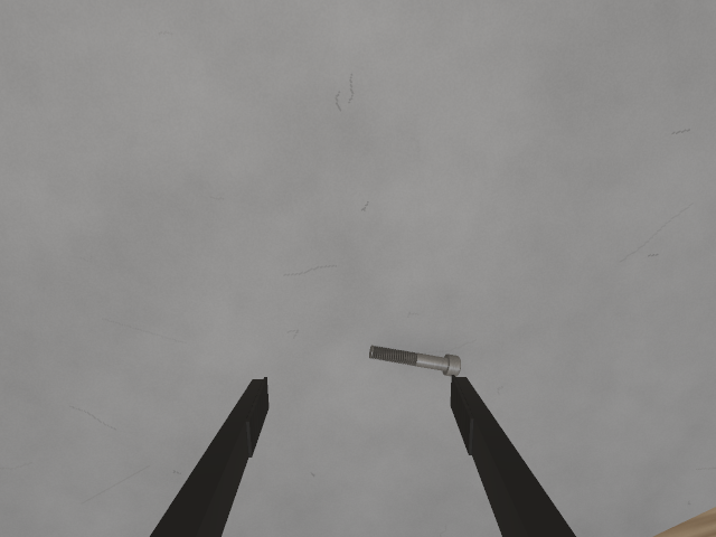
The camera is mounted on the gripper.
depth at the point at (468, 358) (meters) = 0.207
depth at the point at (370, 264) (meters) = 0.190
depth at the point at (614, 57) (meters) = 0.172
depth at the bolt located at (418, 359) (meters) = 0.197
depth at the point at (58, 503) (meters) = 0.217
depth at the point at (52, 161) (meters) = 0.171
